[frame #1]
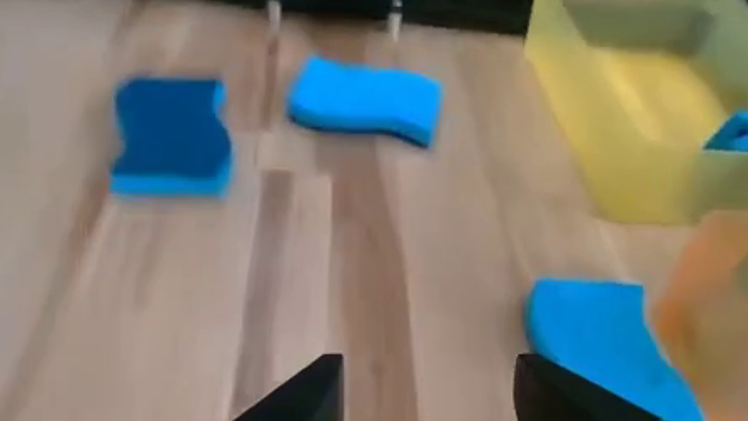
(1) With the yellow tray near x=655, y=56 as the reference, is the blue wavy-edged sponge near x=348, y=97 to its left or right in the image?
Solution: left
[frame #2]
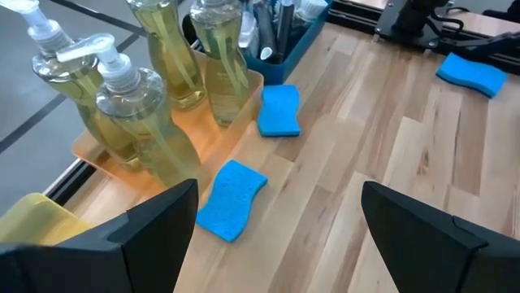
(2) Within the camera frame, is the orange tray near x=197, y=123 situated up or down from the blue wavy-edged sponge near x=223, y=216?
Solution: up
